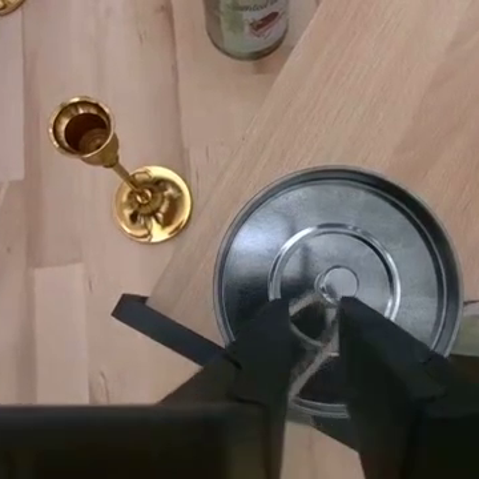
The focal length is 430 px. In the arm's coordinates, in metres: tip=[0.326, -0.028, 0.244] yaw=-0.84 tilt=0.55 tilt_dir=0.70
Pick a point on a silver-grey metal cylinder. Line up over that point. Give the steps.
Silver-grey metal cylinder: pixel (338, 285)
Going straight down, the gripper lands at: (310, 316)
Offset right in the picture ≈ 0.009 m
Offset up in the picture ≈ 0.010 m
Picture right, in the arm's axes = (cos(yaw), sin(yaw)) = (cos(-0.84), sin(-0.84)) = (0.667, -0.745)
Picture up, in the arm's axes = (-sin(yaw), cos(yaw)) = (0.745, 0.667)
Move = offset right · picture right + offset up · picture up = 0.009 · (0.667, -0.745) + 0.010 · (0.745, 0.667) = (0.013, 0.000) m
Goal = tip + move = (0.326, -0.028) + (0.013, 0.000) = (0.339, -0.028) m
Distance to move = √(0.013² + 0.000²) = 0.013 m
Lined up before moving (within 0.02 m)? 0.013 < 0.02, so yes
